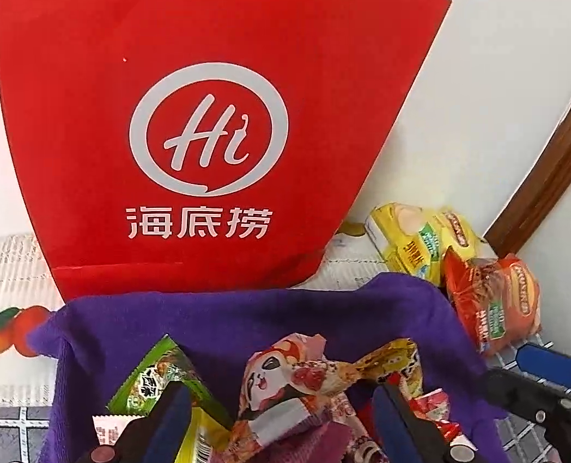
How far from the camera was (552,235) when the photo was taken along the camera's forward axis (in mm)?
486

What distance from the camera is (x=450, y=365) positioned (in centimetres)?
25.9

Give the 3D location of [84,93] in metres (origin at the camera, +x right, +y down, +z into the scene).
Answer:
(-0.092, -0.071, 0.129)

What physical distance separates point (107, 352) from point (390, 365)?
20.5 centimetres

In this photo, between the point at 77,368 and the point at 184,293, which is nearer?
the point at 77,368

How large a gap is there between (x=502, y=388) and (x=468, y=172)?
0.405m

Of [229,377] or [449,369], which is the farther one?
[449,369]

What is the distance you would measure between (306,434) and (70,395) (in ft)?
0.481

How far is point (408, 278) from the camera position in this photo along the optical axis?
316 millimetres

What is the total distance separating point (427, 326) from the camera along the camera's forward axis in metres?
0.286

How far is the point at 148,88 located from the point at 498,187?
56.2 centimetres

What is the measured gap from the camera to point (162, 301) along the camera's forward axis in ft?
0.728

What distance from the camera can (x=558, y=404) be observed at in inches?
3.52

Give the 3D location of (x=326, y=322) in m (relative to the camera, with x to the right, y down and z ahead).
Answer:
(0.034, 0.075, 0.268)

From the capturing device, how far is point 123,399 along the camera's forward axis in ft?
0.577

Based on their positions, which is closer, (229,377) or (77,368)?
(77,368)

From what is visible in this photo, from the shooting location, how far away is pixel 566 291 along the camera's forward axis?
0.449 m

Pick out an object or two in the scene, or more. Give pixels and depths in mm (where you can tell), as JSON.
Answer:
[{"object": "panda snack packet", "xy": [288, 391], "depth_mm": 150}, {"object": "green packet", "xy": [157, 381]}, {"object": "purple towel", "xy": [234, 315], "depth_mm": 240}]
